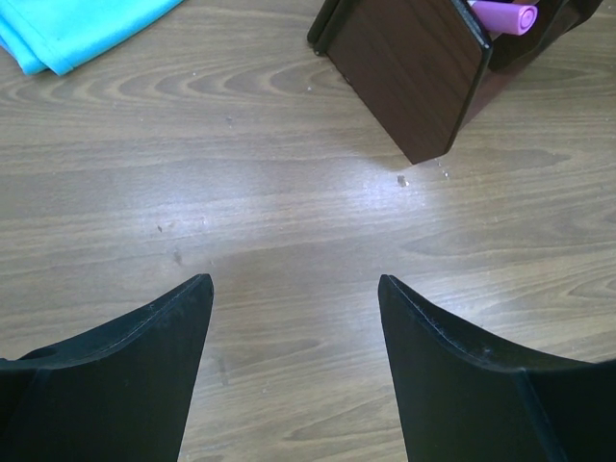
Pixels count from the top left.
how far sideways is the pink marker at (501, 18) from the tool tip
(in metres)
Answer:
0.099 metres to the right
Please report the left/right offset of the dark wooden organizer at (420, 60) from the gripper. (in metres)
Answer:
0.073 metres to the right
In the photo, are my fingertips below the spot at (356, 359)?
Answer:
no
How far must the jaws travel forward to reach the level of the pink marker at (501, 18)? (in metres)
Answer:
0.114 metres
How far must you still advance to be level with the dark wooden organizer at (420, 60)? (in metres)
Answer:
0.148 metres
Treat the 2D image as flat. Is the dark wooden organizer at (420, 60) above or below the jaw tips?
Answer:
above
